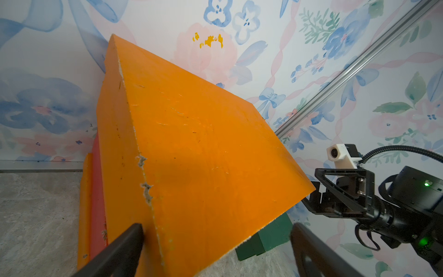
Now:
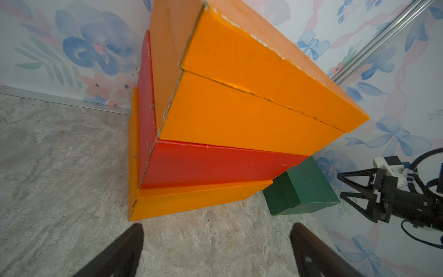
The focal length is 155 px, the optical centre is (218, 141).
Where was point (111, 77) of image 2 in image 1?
[58, 135]
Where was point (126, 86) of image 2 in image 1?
[78, 142]
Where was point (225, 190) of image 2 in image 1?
hidden
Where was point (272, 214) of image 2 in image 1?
[240, 260]
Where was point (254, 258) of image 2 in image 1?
out of view
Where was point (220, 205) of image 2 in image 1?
hidden
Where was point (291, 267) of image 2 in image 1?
out of view
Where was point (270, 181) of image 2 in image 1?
hidden
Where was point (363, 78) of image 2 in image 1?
[312, 123]
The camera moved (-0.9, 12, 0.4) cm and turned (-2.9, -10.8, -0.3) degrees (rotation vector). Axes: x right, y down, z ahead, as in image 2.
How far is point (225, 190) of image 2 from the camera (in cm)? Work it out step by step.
Same point in image 1: hidden, so can't triangulate
Depth by eye ≈ 33.7 cm
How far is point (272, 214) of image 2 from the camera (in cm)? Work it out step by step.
Same point in image 1: (240, 260)
Lens distortion: small, but non-square pixels can throw off triangulation
Depth by eye ≈ 51.1 cm
